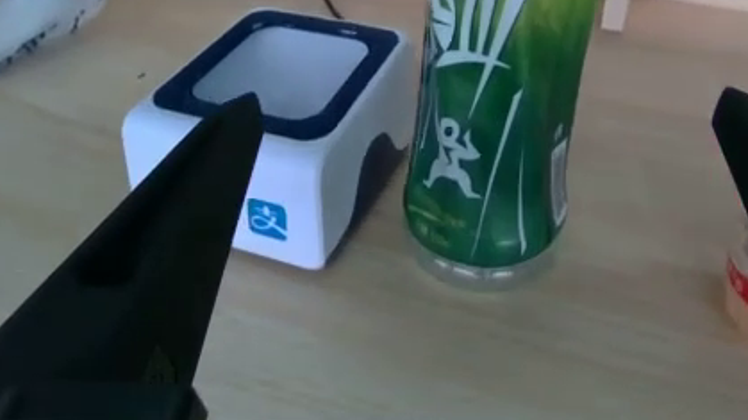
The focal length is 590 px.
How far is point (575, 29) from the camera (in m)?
0.187
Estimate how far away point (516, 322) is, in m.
0.237
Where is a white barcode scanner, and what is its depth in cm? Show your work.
Position in the image: (322, 68)
Opposite edges: (188, 62), (387, 181)
Span in pixels = √((387 − 188)² + (181 − 62)²) = 232 px
Physical span ≈ 10.8 cm
Depth = focal length × physical span / span in pixels = 590 × 10.8 / 232 = 27.5 cm
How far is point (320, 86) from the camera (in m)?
0.262
